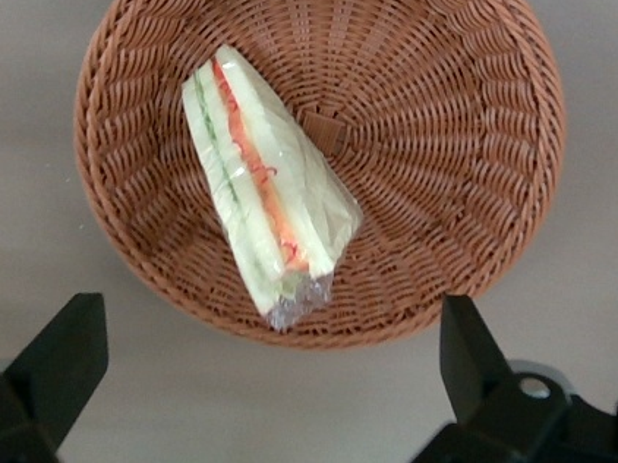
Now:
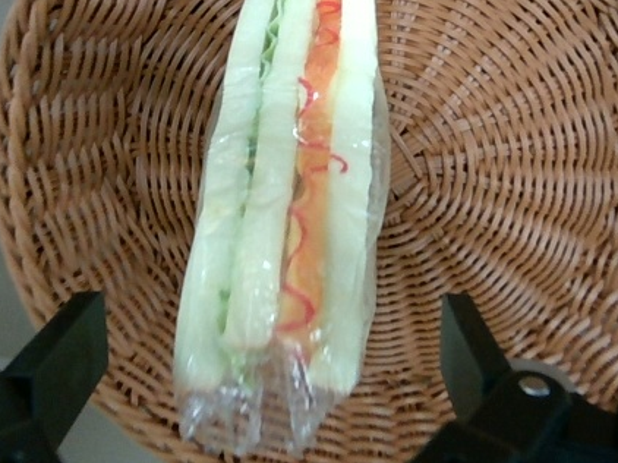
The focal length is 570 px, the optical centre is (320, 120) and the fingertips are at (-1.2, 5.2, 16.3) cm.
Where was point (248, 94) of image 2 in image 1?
[214, 162]
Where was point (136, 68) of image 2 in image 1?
[154, 141]
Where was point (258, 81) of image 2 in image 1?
[215, 152]
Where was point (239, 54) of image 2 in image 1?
[199, 143]
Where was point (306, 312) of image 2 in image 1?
[292, 250]
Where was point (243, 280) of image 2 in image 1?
[259, 253]
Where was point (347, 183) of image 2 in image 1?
[281, 178]
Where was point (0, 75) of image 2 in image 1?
[89, 190]
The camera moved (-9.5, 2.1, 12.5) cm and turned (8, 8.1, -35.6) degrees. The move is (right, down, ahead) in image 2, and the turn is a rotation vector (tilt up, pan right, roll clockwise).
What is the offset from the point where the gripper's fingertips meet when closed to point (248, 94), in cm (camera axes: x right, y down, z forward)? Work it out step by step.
Match in image 1: (214, 162)
Lens distortion: small
Without the rotation = (214, 162) rotated by (-8, -8.1, 35.6) degrees = (101, 142)
Parallax in x = 101 - 248 = -147 px
Pixels from centre = 101 - 320 = -219 px
Depth = (focal length * move right - pixels from centre * move ahead) / parallax = (570 * (-9.5) - (-219) * 12.5) / (-147) = (-5415 - (-2737.5)) / (-147) = -2677.5 / (-147) = 18.2 cm
Right of the camera = (x - centre x) * depth / focal length = (248 - 320) * 18.2 / 570 = -2.3 cm
Down from the camera = (y - centre y) * depth / focal length = (94 - 120) * 18.2 / 570 = -0.8 cm
From the fingertips = (right, down, depth) - fingertips = (-2.3, -0.8, 18.2) - (-1.2, 5.2, 16.3) = (-1.1, -6.0, 1.9) cm
Would the fingertips close on that exact spot? no
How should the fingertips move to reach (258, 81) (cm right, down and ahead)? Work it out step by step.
Match in image 1: (215, 152)
Lens distortion: small
Without the rotation = (215, 152) rotated by (-8, -8.1, 35.6) degrees = (109, 135)
Parallax in x = 109 - 258 = -149 px
Pixels from centre = 109 - 320 = -211 px
Depth = (focal length * move right - pixels from centre * move ahead) / parallax = (570 * (-9.5) - (-211) * 12.5) / (-149) = (-5415 - (-2637.5)) / (-149) = -2777.5 / (-149) = 18.6 cm
Right of the camera = (x - centre x) * depth / focal length = (258 - 320) * 18.6 / 570 = -2.0 cm
Down from the camera = (y - centre y) * depth / focal length = (81 - 120) * 18.6 / 570 = -1.3 cm
From the fingertips = (right, down, depth) - fingertips = (-2.0, -1.3, 18.6) - (-1.2, 5.2, 16.3) = (-0.8, -6.5, 2.3) cm
Would the fingertips close on that exact spot? no
